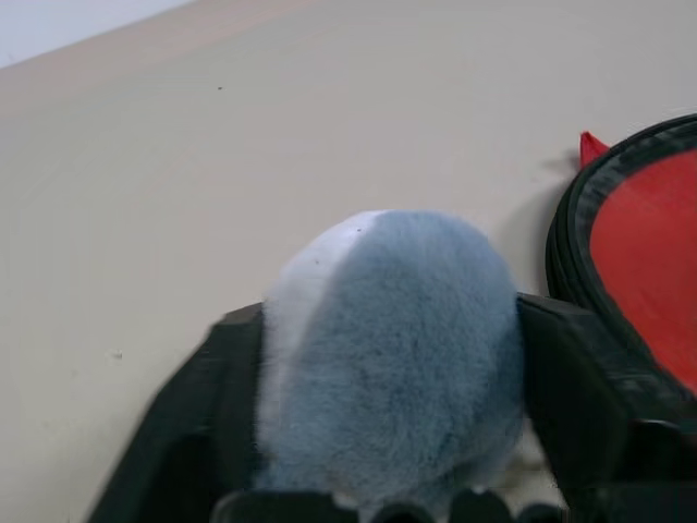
How far back from the lens is the spot at pixel (650, 228)? Reply in plain English. Answer: I'd estimate 0.153 m.
How far back from the lens is the spot at pixel (565, 364)? Reply in plain English. Answer: I'd estimate 0.071 m.
How far back from the lens is the spot at pixel (437, 262)? Reply in plain English. Answer: I'd estimate 0.084 m.
How far back from the lens is the spot at pixel (402, 331)? Reply in plain English. Answer: I'd estimate 0.079 m.
How far back from the lens is the spot at pixel (456, 385)? Reply in plain English. Answer: I'd estimate 0.080 m.
